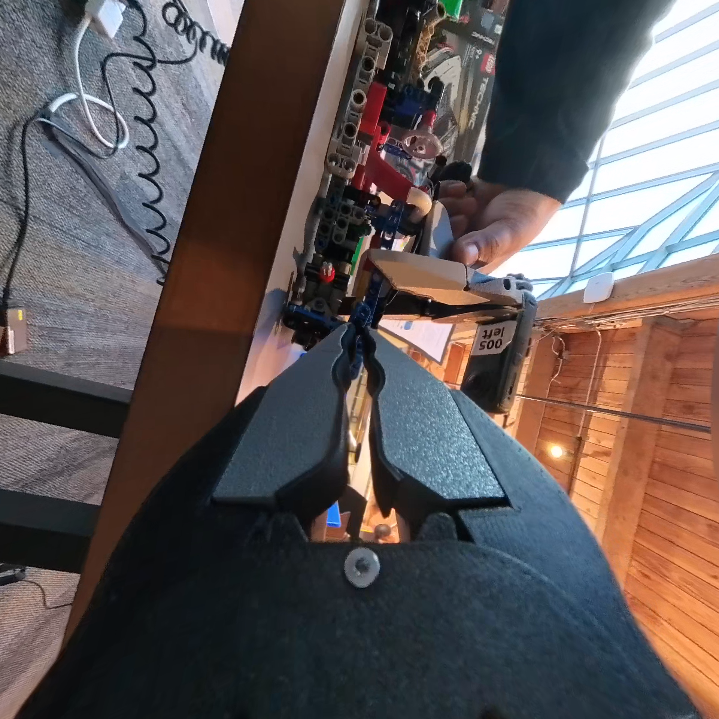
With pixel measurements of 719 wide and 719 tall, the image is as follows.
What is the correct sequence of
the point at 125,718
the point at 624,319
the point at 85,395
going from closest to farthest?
1. the point at 125,718
2. the point at 85,395
3. the point at 624,319

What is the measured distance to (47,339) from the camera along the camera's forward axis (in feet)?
2.639

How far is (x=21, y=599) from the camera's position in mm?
945

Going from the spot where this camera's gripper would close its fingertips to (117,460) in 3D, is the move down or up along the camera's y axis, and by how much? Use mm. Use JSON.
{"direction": "down", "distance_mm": 46}

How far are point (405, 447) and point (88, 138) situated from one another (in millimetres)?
1157

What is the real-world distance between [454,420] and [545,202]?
0.218 metres

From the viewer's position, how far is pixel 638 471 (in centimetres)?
240.8

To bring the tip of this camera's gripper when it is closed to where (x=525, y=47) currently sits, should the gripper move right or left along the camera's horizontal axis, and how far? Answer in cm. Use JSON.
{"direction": "right", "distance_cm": 10.9}

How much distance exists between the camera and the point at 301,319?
0.154 meters

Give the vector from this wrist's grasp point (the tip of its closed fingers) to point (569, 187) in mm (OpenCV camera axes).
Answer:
(154, -112, 68)

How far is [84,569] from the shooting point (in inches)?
3.76

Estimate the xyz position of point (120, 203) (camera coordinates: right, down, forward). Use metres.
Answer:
(-0.736, -0.481, 0.929)

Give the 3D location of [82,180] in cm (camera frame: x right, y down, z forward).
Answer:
(-72.2, -46.7, 78.8)

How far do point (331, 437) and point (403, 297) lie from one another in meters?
0.199

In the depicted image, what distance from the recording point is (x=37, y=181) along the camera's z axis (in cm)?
68.1

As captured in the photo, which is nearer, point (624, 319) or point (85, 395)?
point (85, 395)

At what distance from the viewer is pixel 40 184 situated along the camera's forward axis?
0.688 m

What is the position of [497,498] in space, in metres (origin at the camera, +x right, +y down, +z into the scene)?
(0.030, 0.030, 0.064)

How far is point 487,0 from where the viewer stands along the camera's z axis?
4.460 meters

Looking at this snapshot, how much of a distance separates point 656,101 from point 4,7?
771.2cm

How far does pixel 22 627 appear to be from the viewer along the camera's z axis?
3.195 feet

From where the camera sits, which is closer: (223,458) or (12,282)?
(223,458)

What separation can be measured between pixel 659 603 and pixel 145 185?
3.876 metres

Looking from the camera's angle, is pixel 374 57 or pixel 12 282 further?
pixel 12 282

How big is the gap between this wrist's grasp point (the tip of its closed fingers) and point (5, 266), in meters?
0.948

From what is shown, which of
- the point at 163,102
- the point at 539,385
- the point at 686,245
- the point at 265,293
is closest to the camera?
the point at 265,293

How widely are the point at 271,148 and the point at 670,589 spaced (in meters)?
3.445
